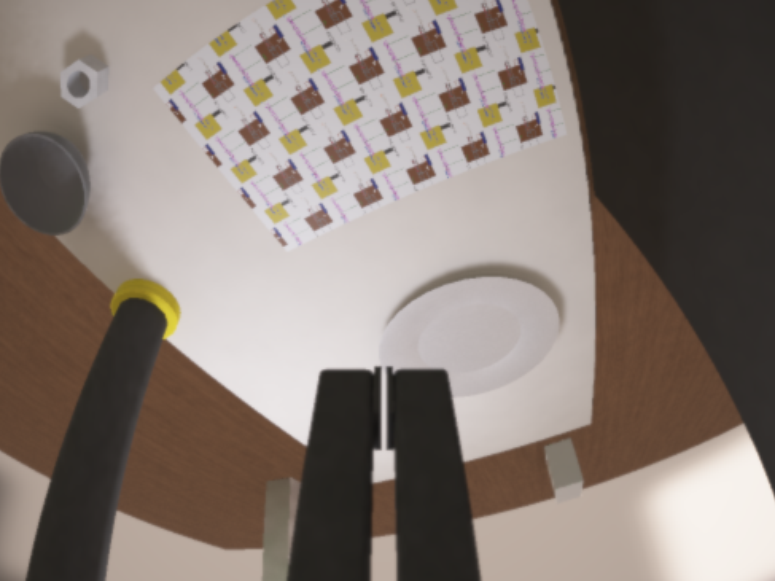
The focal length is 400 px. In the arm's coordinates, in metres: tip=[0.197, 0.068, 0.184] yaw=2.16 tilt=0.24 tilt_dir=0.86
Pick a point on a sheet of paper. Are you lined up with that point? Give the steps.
Sheet of paper: pixel (373, 81)
Spot straight below the gripper: (359, 84)
Offset right in the image ≈ 0.011 m
Offset up in the image ≈ 0.002 m
Image right, in the arm's axes = (cos(yaw), sin(yaw)) = (cos(2.16), sin(2.16)) = (-0.556, 0.831)
Image up, in the arm's axes = (-sin(yaw), cos(yaw)) = (-0.831, -0.556)
Move = offset right × image right + offset up × image up = 0.011 × (-0.556, 0.831) + 0.002 × (-0.831, -0.556) = (-0.008, 0.008) m
Target = tip + move = (0.197, 0.068) + (-0.008, 0.008) = (0.189, 0.076) m
Length of the move = √((-0.008)² + 0.008²) = 0.011 m
Lined up (within 0.02 m)? 0.011 < 0.02, so yes
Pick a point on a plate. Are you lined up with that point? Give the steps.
Plate: pixel (473, 333)
Spot straight below the gripper: (359, 84)
Offset right in the image ≈ 0.134 m
Offset up in the image ≈ -0.305 m
Image right, in the arm's axes = (cos(yaw), sin(yaw)) = (cos(2.16), sin(2.16)) = (-0.556, 0.831)
Image up, in the arm's axes = (-sin(yaw), cos(yaw)) = (-0.831, -0.556)
Move = offset right × image right + offset up × image up = 0.134 × (-0.556, 0.831) + (-0.305) × (-0.831, -0.556) = (0.179, 0.281) m
Target = tip + move = (0.197, 0.068) + (0.179, 0.281) = (0.376, 0.349) m
Length of the move = √(0.179² + 0.281²) = 0.333 m
Lined up (within 0.02 m)? 0.333 ≥ 0.02, so no
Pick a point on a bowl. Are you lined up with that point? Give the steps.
Bowl: pixel (45, 182)
Spot straight below the gripper: (359, 84)
Offset right in the image ≈ -0.324 m
Offset up in the image ≈ -0.035 m
Image right, in the arm's axes = (cos(yaw), sin(yaw)) = (cos(2.16), sin(2.16)) = (-0.556, 0.831)
Image up, in the arm's axes = (-sin(yaw), cos(yaw)) = (-0.831, -0.556)
Move = offset right × image right + offset up × image up = -0.324 × (-0.556, 0.831) + (-0.035) × (-0.831, -0.556) = (0.209, -0.250) m
Target = tip + move = (0.197, 0.068) + (0.209, -0.250) = (0.406, -0.182) m
Length of the move = √(0.209² + (-0.250)²) = 0.326 m
Lined up (within 0.02 m)? 0.326 ≥ 0.02, so no
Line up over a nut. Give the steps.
Nut: pixel (75, 86)
Spot straight below the gripper: (359, 84)
Offset right in the image ≈ -0.242 m
Offset up in the image ≈ 0.049 m
Image right, in the arm's axes = (cos(yaw), sin(yaw)) = (cos(2.16), sin(2.16)) = (-0.556, 0.831)
Image up, in the arm's axes = (-sin(yaw), cos(yaw)) = (-0.831, -0.556)
Move = offset right × image right + offset up × image up = -0.242 × (-0.556, 0.831) + 0.049 × (-0.831, -0.556) = (0.094, -0.228) m
Target = tip + move = (0.197, 0.068) + (0.094, -0.228) = (0.291, -0.160) m
Length of the move = √(0.094² + (-0.228)²) = 0.247 m
Lined up before moving (within 0.02 m)? 0.247 ≥ 0.02, so no
